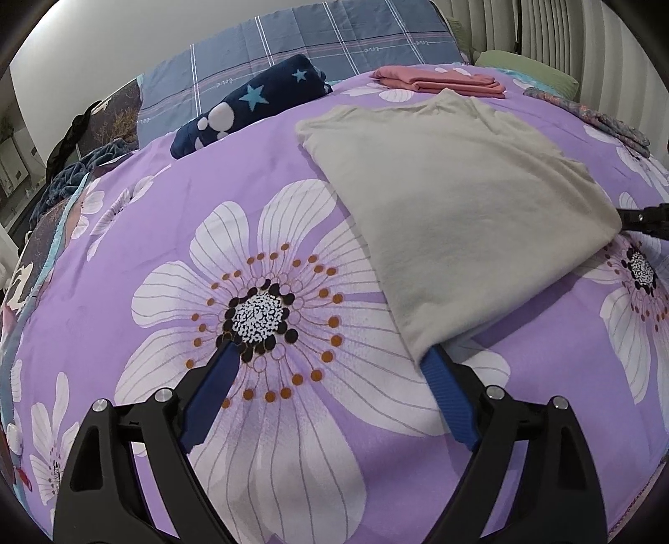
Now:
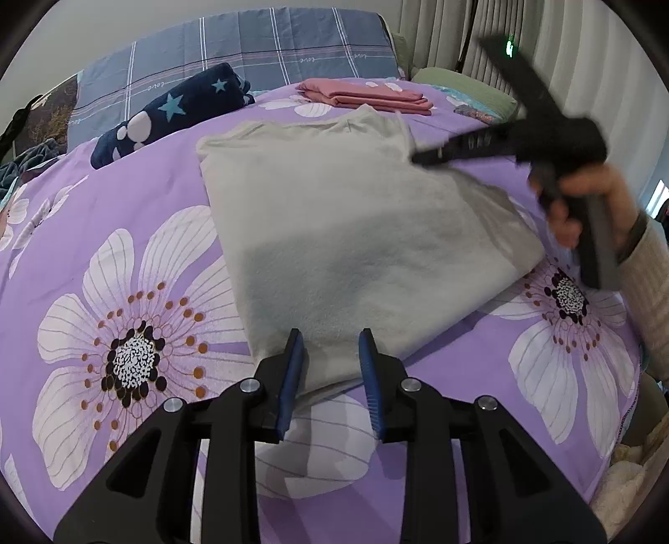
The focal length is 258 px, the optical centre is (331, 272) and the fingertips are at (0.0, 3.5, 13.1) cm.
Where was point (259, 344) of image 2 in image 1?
[391, 294]
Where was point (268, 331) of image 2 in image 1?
[399, 281]
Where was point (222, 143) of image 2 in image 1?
[320, 125]
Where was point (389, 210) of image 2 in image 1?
[490, 178]
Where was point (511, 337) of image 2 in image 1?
[600, 297]
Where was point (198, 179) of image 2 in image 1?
[302, 157]
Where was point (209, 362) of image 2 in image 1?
[345, 311]
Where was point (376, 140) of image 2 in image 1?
[466, 120]
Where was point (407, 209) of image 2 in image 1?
[505, 178]
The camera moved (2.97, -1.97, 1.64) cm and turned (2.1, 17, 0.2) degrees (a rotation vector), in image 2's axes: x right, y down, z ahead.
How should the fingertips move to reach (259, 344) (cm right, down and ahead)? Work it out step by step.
Match in image 1: (391, 294)
Lens distortion: too large to triangulate
Estimated depth ≈ 11.4 cm
Right of the camera ≈ -3.4 cm
Down from the camera ≈ 3.4 cm
From the fingertips = (right, down, depth) − fingertips = (-3.4, 3.4, 11.4) − (0.0, 3.5, 13.1) = (-3.4, -0.1, -1.7) cm
Would closing now pinch that exact spot? maybe
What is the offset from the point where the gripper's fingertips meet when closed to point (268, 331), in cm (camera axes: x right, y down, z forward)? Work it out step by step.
Match in image 1: (399, 281)
Lens distortion: too large to triangulate
Estimated depth ≈ 11.7 cm
Right of the camera ≈ -3.0 cm
Down from the camera ≈ 2.8 cm
From the fingertips = (right, down, depth) − fingertips = (-3.0, 2.8, 11.7) − (0.0, 3.5, 13.1) = (-3.0, -0.7, -1.4) cm
Would closing now pinch that exact spot? maybe
